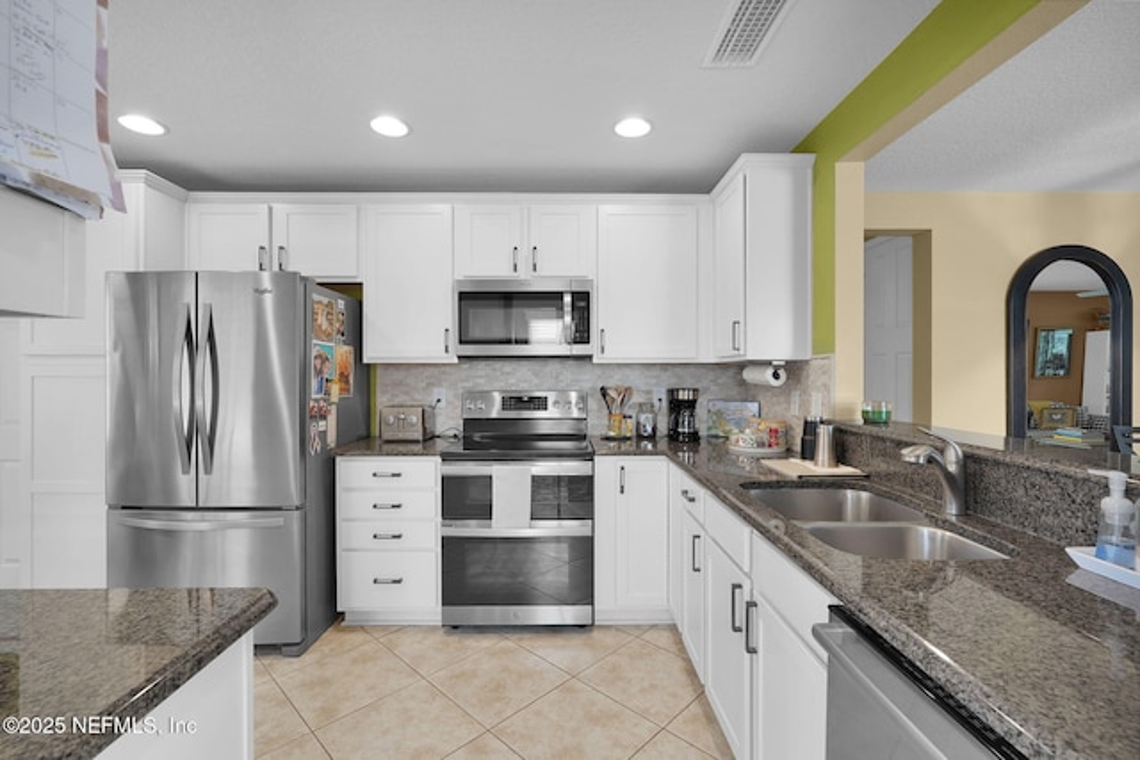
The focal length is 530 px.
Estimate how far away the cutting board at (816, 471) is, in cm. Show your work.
Opposite edges: (766, 468), (858, 468)
Physical span ≈ 34.5 cm
Span in the image = 858 − 766 = 92 px
Depth = focal length × physical span / span in the image = 530 × 34.5 / 92 = 198.8 cm
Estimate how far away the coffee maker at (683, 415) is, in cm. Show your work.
Opposite edges: (683, 387), (683, 443)
Physical span ≈ 32.9 cm
Span in the image = 443 − 387 = 56 px
Depth = focal length × physical span / span in the image = 530 × 32.9 / 56 = 311.4 cm
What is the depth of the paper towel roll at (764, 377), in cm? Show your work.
Opposite edges: (741, 374), (787, 377)
Physical span ≈ 22.7 cm
Span in the image = √((787 − 741)² + (377 − 374)²) = 46 px
Depth = focal length × physical span / span in the image = 530 × 22.7 / 46 = 261.5 cm
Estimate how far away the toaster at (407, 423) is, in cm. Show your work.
Opposite edges: (379, 423), (435, 423)
Physical span ≈ 32.2 cm
Span in the image = 435 − 379 = 56 px
Depth = focal length × physical span / span in the image = 530 × 32.2 / 56 = 304.8 cm
